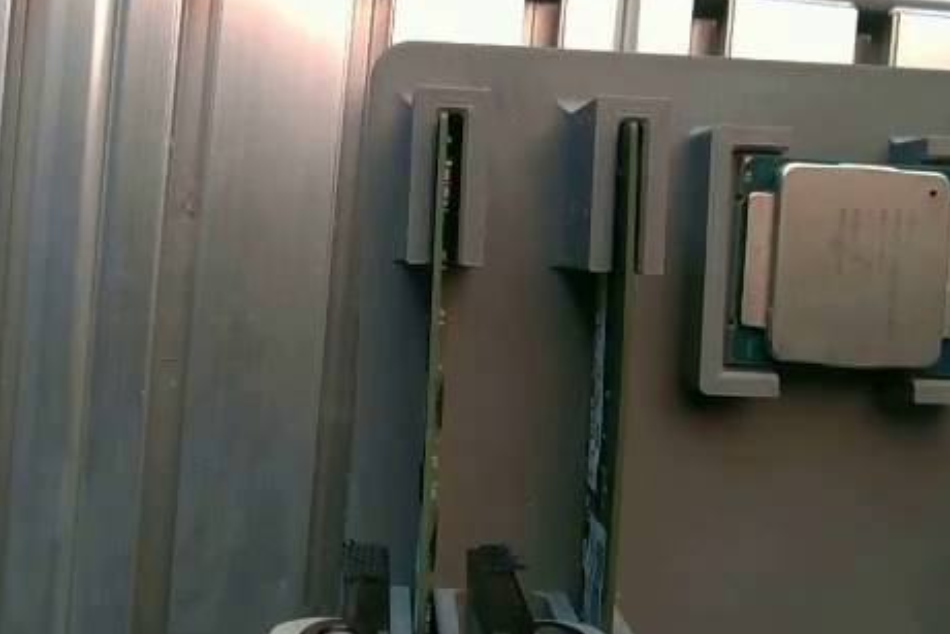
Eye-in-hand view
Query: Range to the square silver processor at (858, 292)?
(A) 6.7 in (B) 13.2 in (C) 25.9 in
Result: (A) 6.7 in
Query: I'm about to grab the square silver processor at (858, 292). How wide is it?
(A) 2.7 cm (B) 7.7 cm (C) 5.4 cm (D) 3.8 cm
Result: (D) 3.8 cm
